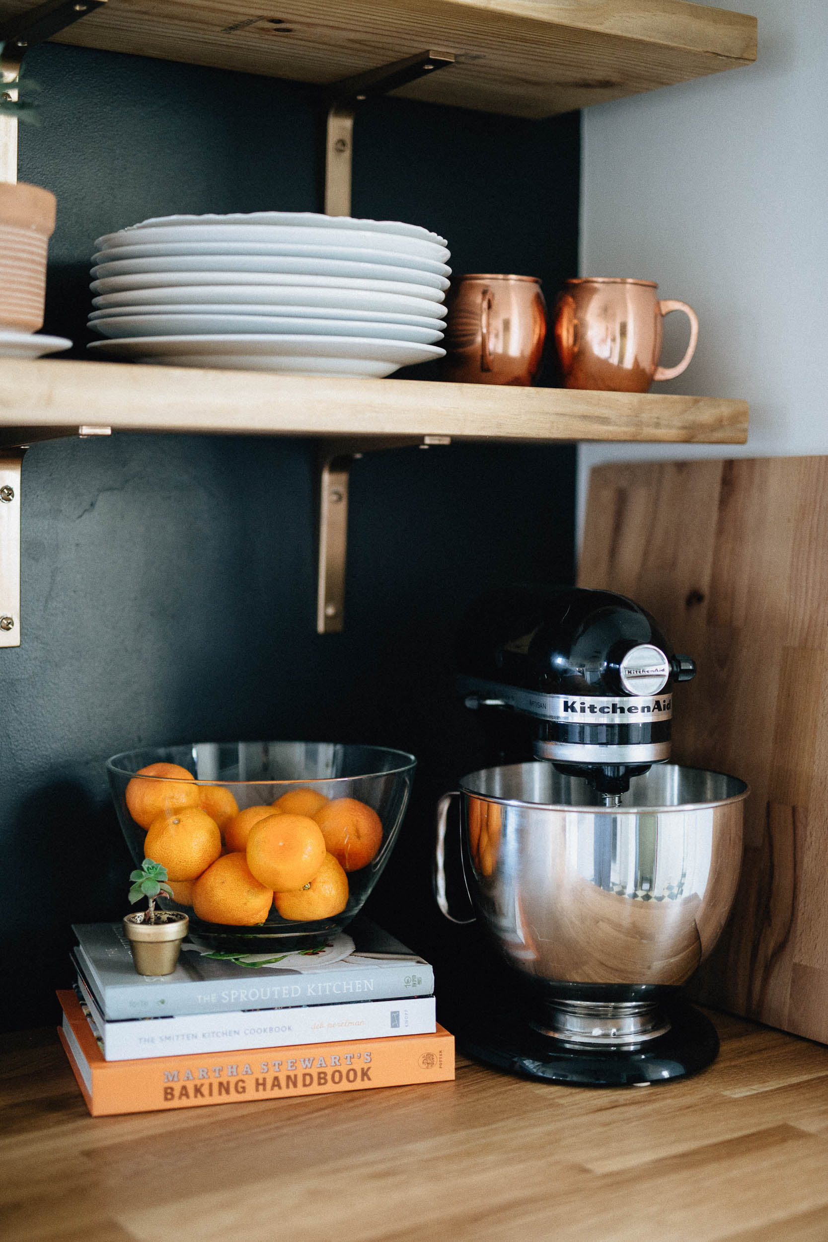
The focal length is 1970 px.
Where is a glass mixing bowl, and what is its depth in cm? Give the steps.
Pixel: (263, 789)
Endpoints: (117, 806), (400, 821)
Span in the image = √((400 - 117)² + (821 - 806)²) = 283 px
True span ≈ 21.7 cm
Depth = focal length · true span / span in the image = 1970 · 21.7 / 283 = 151.1 cm
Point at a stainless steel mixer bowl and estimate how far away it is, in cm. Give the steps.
Pixel: (601, 871)
Endpoints: (439, 858), (737, 878)
Span in the image = √((737 - 439)² + (878 - 858)²) = 299 px
True span ≈ 21.7 cm
Depth = focal length · true span / span in the image = 1970 · 21.7 / 299 = 143.0 cm
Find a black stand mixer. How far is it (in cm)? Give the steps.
Pixel: (588, 840)
Endpoints: (559, 590), (615, 1082)
Span in the image = √((615 - 559)² + (1082 - 590)²) = 495 px
True span ≈ 36.5 cm
Depth = focal length · true span / span in the image = 1970 · 36.5 / 495 = 145.3 cm
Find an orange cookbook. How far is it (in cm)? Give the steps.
Pixel: (247, 1069)
Endpoints: (76, 1073), (452, 1066)
Span in the image = √((452 - 76)² + (1073 - 1066)²) = 376 px
True span ≈ 26.7 cm
Depth = focal length · true span / span in the image = 1970 · 26.7 / 376 = 139.9 cm
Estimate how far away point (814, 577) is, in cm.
154.4
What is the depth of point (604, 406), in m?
1.47
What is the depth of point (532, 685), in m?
1.49
